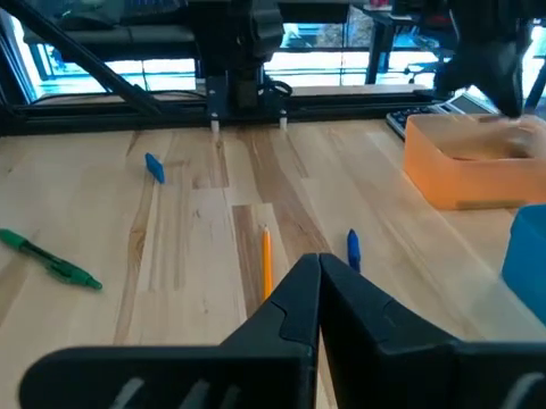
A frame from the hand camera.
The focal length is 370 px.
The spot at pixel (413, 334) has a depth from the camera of 60 mm.
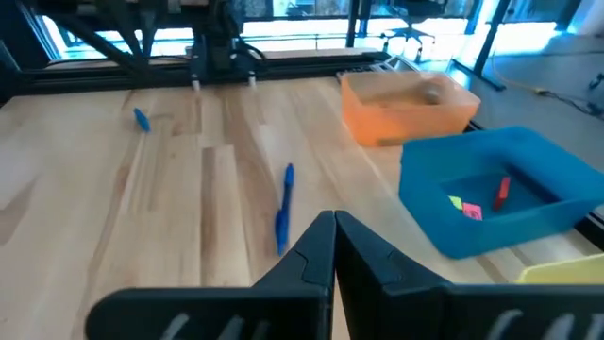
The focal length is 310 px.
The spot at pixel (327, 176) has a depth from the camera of 396 mm.
